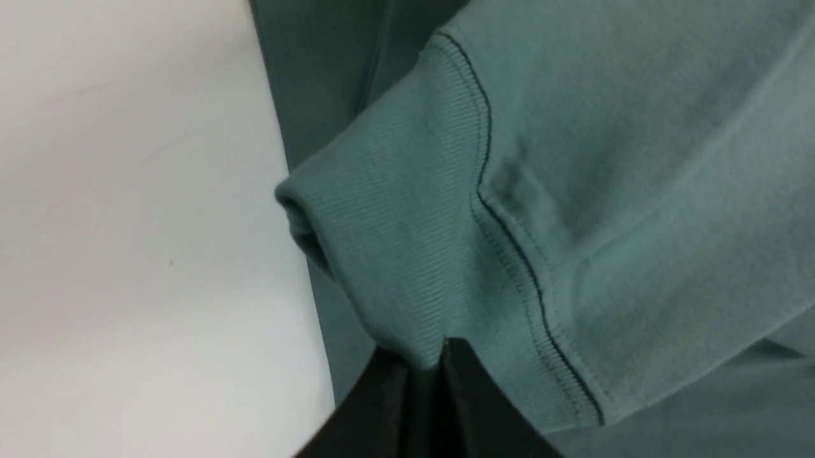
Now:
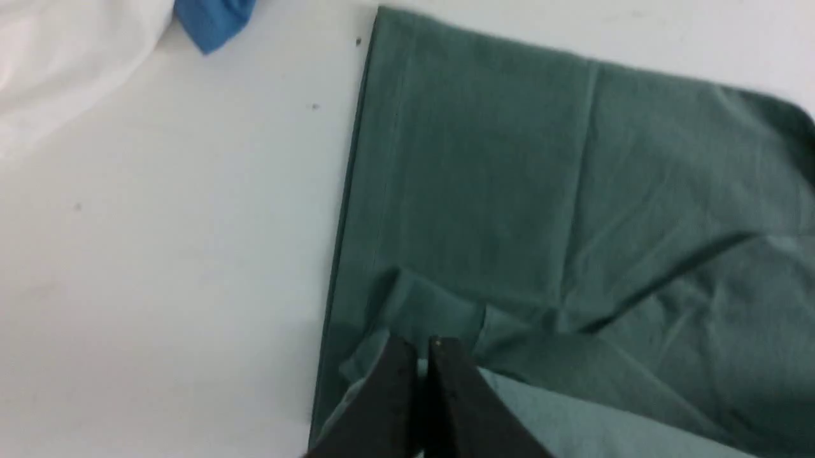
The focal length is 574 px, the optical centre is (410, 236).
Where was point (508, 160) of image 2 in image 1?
out of view
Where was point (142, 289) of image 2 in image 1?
out of view
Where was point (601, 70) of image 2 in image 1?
out of view
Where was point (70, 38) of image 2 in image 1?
out of view
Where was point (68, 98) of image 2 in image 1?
out of view
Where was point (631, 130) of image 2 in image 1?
out of view
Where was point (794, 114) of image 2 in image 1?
out of view
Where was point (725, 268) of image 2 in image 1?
out of view
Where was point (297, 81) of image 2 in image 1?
out of view
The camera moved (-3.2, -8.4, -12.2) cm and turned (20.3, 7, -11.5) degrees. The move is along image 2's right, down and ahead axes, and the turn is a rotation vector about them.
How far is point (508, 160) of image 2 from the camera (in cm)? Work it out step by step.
Same point in image 1: out of view, so can't triangulate
Depth by eye ≈ 35.1 cm
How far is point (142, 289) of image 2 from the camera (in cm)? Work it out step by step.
Same point in image 1: out of view, so can't triangulate
Depth by eye ≈ 33.2 cm
